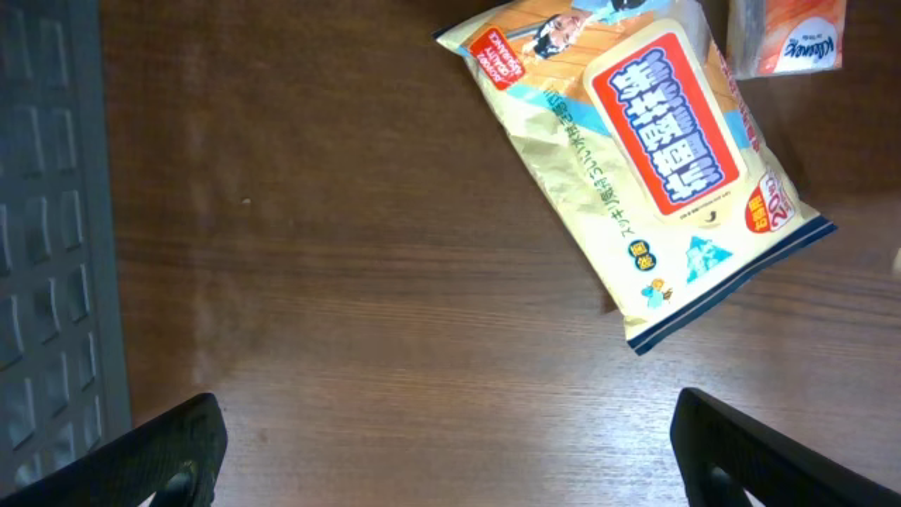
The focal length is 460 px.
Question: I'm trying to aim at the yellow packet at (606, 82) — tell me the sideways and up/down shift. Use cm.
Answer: 8 cm right / 5 cm up

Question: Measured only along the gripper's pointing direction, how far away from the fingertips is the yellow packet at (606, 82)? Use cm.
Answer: 18 cm

